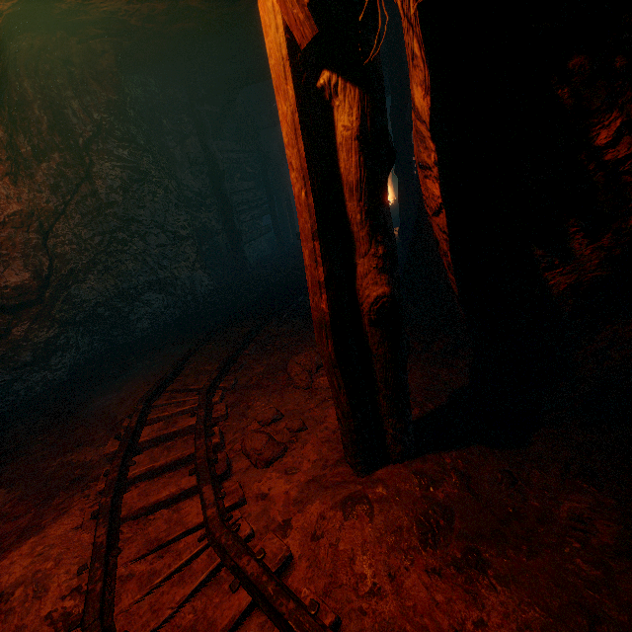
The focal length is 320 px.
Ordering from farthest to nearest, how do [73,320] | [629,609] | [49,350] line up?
1. [73,320]
2. [49,350]
3. [629,609]

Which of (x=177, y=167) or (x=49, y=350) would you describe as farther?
(x=177, y=167)

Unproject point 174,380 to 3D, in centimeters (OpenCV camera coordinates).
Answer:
(-181, 83, 405)

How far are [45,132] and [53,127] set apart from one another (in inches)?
6.4

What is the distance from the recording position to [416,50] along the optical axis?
2027 mm

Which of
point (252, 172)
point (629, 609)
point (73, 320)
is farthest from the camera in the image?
point (252, 172)

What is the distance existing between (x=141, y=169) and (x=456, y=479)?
6.78m

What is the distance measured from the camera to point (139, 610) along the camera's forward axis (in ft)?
5.83

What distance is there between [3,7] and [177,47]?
9.04 feet

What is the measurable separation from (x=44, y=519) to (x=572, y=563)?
3.63 metres

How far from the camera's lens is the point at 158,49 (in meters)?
5.19

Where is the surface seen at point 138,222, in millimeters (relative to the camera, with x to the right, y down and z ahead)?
(-3300, -1737, 5883)

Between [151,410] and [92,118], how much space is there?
4759 millimetres

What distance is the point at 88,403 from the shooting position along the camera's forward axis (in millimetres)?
4145

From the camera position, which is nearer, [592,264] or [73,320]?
[592,264]

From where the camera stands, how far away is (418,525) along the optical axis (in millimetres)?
1963

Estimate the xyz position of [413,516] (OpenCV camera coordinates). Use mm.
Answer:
(619, 1279, 2012)

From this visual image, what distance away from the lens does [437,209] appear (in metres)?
2.41

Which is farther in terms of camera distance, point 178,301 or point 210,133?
point 210,133

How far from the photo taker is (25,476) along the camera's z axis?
3.15 meters

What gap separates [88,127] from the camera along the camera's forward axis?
4973 mm

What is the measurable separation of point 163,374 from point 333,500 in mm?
2998

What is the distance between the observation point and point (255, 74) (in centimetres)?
643
